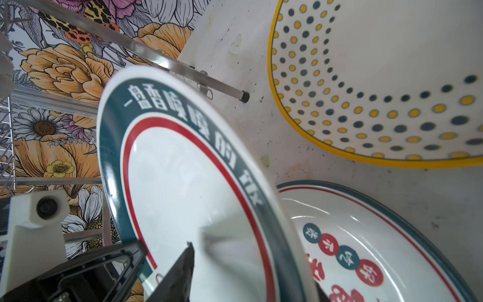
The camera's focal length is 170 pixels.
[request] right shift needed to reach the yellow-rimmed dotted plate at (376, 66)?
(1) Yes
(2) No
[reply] (1)
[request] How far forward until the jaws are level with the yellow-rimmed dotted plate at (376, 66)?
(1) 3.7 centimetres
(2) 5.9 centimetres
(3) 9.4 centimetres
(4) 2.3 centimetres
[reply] (3)
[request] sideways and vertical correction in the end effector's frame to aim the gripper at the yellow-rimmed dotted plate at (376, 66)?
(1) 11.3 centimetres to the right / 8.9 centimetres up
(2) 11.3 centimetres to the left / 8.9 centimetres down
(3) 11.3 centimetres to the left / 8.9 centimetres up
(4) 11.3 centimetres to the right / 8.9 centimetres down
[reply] (1)
